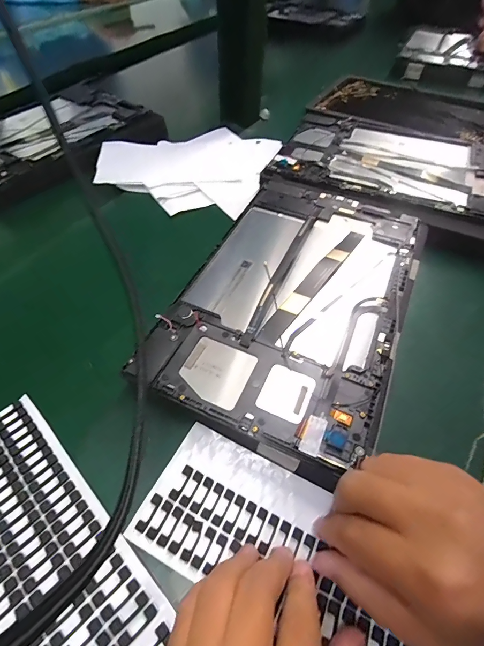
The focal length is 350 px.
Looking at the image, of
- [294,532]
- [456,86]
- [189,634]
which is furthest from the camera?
[456,86]

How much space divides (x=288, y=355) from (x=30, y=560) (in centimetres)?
17.6

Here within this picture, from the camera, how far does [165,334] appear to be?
0.233 meters

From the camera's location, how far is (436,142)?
407 mm

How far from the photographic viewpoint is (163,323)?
238 millimetres

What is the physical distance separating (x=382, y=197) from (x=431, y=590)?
30.6cm

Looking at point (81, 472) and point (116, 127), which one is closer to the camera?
point (81, 472)

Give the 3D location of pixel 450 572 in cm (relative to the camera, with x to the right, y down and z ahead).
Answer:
(7.3, 8.7, 12.2)

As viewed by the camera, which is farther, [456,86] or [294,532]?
[456,86]

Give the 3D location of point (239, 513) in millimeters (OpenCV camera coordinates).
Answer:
(-2, 105, 193)

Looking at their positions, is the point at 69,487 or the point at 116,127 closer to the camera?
the point at 69,487

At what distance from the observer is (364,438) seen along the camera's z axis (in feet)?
0.635

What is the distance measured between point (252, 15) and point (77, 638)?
539mm

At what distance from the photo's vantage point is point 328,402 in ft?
0.674

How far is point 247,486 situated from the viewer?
0.663ft

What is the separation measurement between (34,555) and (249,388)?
140 mm

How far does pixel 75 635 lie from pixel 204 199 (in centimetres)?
34.4

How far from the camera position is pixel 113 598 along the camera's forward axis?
0.550ft

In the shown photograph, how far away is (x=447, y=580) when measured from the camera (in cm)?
12.1

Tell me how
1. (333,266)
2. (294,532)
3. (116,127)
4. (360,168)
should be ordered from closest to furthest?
(294,532) < (333,266) < (360,168) < (116,127)

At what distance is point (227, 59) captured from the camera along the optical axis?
1.393ft

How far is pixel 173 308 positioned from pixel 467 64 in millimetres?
653

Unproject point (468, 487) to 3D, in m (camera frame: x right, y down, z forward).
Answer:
(0.100, 0.072, 0.153)
